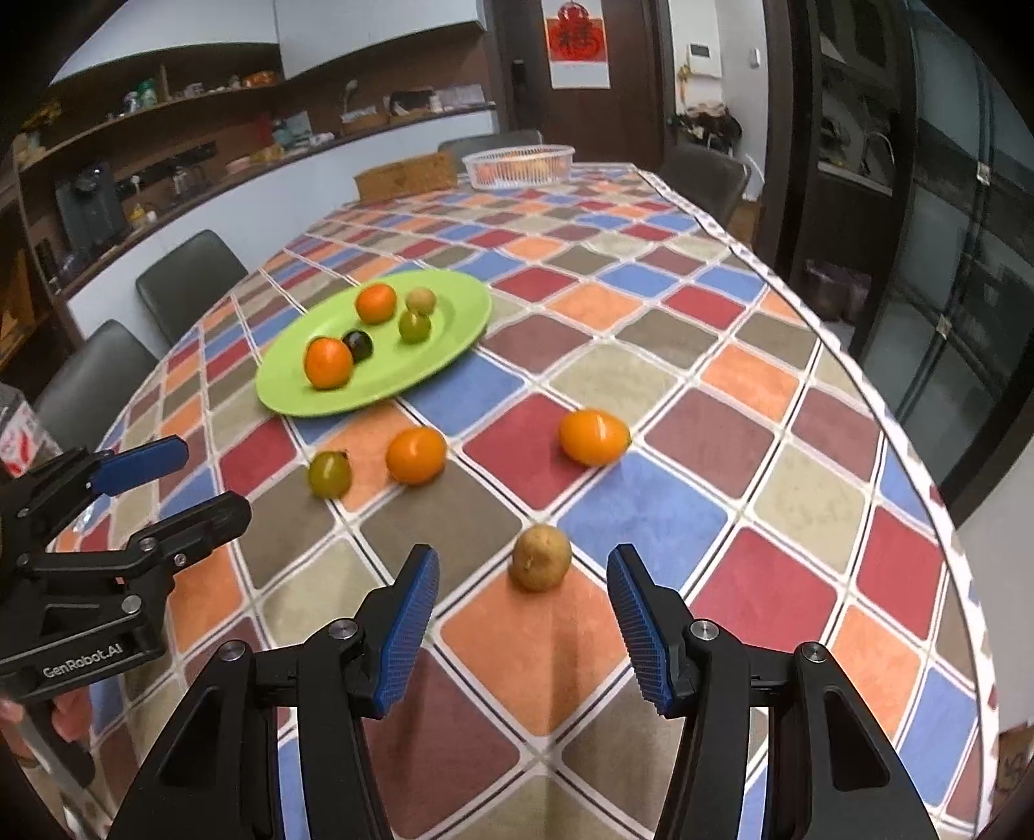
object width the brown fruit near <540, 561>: 2.5 cm
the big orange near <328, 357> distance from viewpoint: 26.2 cm
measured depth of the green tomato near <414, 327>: 29.8 cm
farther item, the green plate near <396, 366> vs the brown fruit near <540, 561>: the green plate
